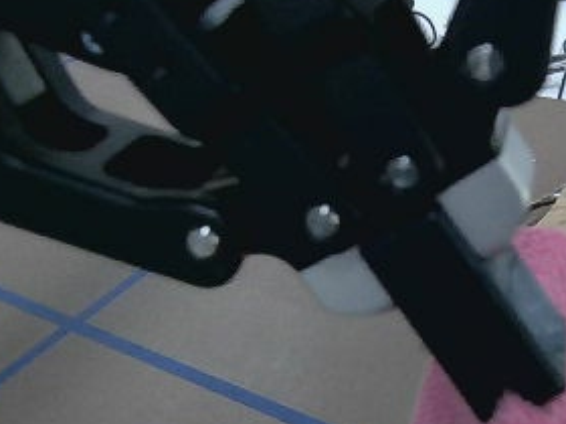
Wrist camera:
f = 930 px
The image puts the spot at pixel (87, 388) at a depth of 59.3 cm.
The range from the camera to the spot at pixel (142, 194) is 16.3 cm.
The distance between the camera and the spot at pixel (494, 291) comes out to 15.0 cm.
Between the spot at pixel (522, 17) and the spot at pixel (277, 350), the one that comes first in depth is the spot at pixel (522, 17).
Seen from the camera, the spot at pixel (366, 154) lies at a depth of 14.6 cm.
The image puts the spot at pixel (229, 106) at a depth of 14.6 cm.
